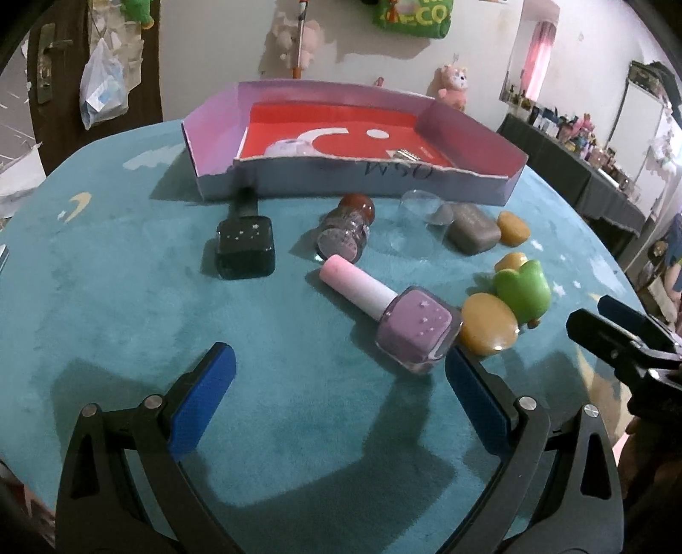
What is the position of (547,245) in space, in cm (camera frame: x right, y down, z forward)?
(22.4, -2.8, 21.6)

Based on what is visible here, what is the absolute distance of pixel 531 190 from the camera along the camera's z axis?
320 millimetres

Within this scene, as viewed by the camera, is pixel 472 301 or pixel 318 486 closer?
pixel 318 486

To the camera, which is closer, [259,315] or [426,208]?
[259,315]

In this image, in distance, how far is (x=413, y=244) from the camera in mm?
171

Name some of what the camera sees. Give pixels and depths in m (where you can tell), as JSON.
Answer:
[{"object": "orange puck", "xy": [514, 228], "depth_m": 0.196}, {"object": "clear cup", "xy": [414, 226]}, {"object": "green toy", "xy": [524, 290], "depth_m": 0.130}, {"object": "grey case", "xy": [473, 228], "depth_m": 0.178}, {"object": "black polish bottle", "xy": [245, 247], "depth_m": 0.134}, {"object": "red cap", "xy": [359, 206], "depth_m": 0.168}]

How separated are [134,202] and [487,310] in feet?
0.945

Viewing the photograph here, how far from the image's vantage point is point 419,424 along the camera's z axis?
10.0 centimetres

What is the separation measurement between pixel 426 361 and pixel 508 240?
161mm

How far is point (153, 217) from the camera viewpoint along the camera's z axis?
170mm

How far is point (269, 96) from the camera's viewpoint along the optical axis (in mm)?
303

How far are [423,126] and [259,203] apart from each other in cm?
32.4

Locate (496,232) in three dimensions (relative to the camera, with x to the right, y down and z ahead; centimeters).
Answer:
(12.9, -3.2, 18.5)

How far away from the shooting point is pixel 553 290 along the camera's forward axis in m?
0.171

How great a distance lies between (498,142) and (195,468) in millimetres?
382

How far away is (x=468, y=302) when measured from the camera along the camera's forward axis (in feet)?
0.431

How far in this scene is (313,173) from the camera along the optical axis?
18.2cm

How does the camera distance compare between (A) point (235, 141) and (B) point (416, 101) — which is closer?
(A) point (235, 141)
